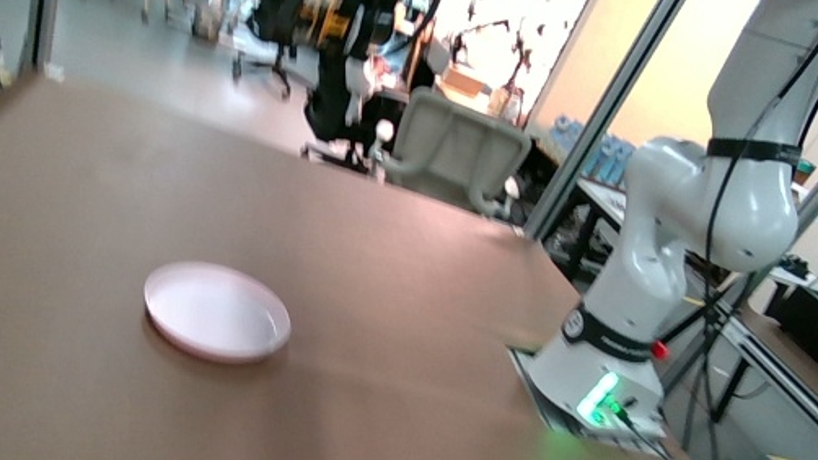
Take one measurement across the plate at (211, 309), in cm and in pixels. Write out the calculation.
True span ≈ 18.0 cm
Opposite edges: (146, 297), (289, 329)
Apparent span = √((289 - 146)² + (329 - 297)²) = 147 px
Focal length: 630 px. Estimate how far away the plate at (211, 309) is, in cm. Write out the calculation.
Depth = focal length · true span / apparent span = 630 · 18.0 / 147 = 77.1 cm
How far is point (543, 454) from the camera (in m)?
0.83
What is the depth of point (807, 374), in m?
1.64
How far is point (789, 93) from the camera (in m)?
0.68
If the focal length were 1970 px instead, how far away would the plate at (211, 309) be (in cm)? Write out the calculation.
Depth = focal length · true span / apparent span = 1970 · 18.0 / 147 = 241.2 cm
